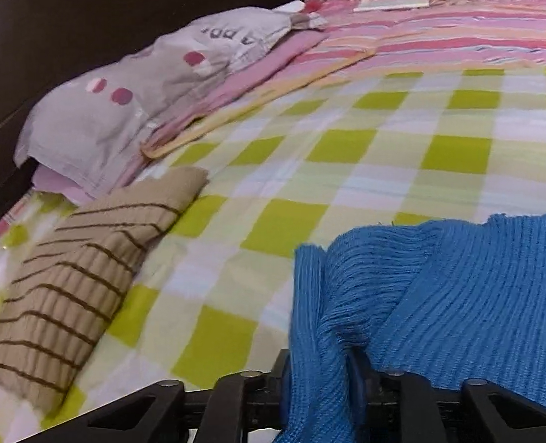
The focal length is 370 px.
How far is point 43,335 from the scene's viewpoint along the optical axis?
26.0 centimetres

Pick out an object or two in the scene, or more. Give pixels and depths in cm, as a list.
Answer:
- bed (420, 131): 32.7 cm

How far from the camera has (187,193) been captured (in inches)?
14.78

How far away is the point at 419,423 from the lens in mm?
62

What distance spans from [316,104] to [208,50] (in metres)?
0.316

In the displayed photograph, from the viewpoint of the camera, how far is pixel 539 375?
101 mm

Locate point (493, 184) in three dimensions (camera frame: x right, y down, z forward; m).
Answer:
(0.161, -0.032, 0.242)

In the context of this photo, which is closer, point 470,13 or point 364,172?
point 364,172

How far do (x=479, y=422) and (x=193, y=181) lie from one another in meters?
0.357

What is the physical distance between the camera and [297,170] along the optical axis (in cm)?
34.6

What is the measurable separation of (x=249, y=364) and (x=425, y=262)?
4.79 inches

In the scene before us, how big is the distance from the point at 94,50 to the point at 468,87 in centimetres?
86.9

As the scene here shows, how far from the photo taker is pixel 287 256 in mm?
267

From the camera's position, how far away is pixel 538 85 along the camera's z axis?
324mm

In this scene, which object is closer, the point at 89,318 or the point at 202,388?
the point at 202,388

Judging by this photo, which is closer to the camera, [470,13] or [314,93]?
[314,93]

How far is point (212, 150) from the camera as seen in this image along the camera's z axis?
47.7cm

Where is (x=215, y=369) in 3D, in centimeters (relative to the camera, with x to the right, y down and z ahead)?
(-3.9, 9.4, 22.6)
